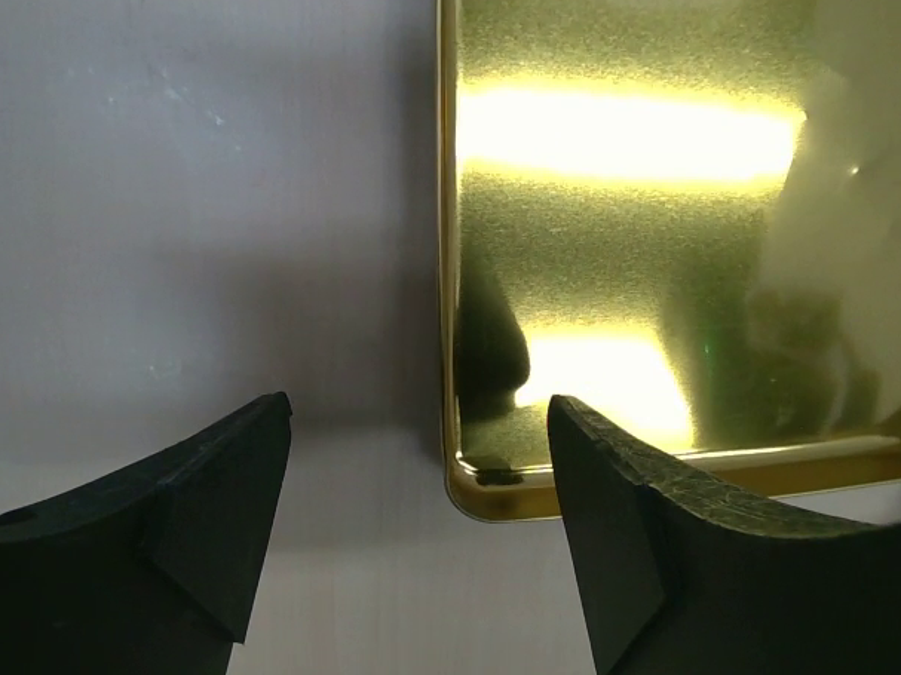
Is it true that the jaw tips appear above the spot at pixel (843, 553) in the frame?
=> yes
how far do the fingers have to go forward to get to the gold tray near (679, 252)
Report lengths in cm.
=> 3.4cm
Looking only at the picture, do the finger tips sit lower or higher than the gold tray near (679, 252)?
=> lower
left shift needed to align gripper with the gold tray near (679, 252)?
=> no
